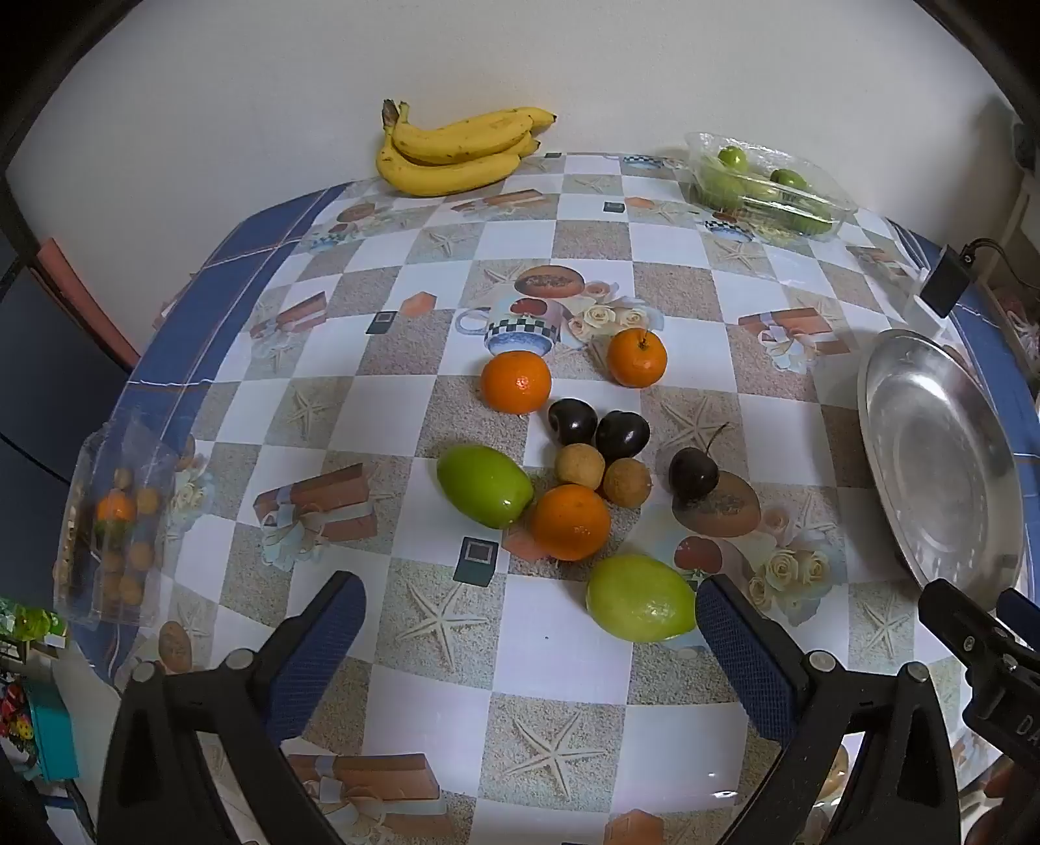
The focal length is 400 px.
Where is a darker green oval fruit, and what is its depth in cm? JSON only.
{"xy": [484, 484], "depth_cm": 19.0}
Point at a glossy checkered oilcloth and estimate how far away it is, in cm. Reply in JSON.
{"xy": [565, 650], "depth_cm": 17.9}
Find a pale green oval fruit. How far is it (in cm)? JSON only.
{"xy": [640, 606], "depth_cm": 15.6}
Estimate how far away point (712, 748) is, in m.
0.145
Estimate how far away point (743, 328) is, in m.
0.252
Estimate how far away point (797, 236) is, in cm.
30.1
